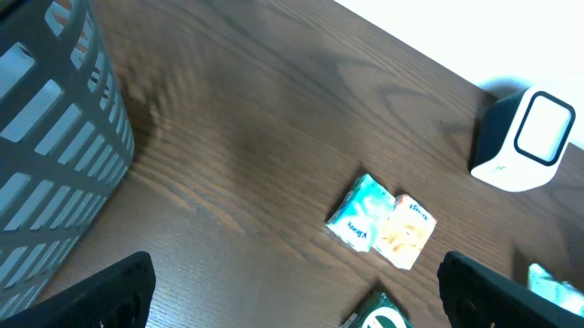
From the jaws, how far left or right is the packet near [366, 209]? 0.081m to the right
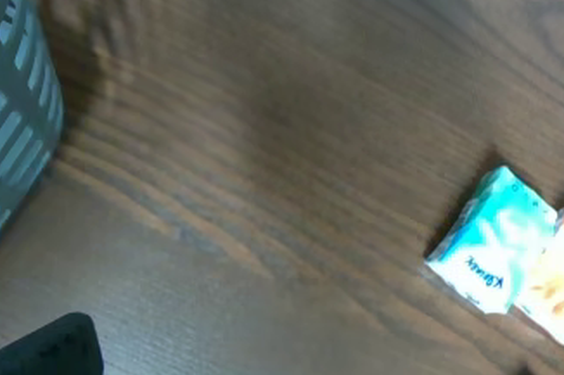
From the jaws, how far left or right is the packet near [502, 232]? 0.081m to the right
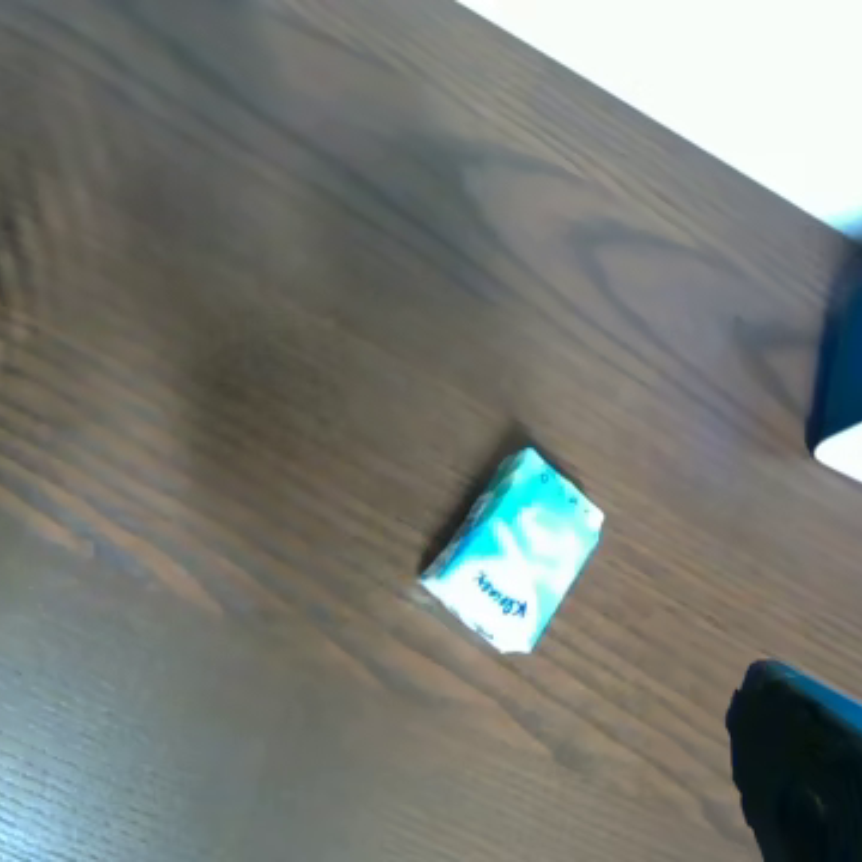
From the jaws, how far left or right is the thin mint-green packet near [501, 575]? 0.064m to the right
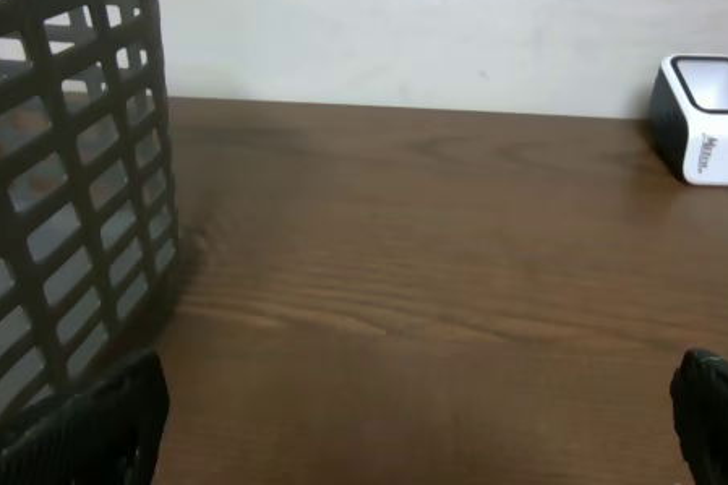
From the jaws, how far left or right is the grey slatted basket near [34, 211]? 0.142m to the left
